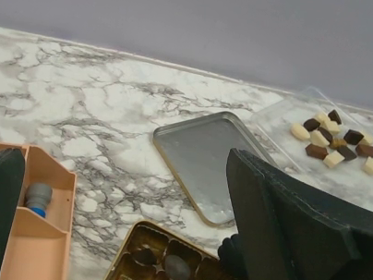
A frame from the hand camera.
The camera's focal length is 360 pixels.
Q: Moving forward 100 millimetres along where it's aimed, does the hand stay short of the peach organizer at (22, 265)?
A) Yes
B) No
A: B)
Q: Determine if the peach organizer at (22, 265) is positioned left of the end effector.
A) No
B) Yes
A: B)
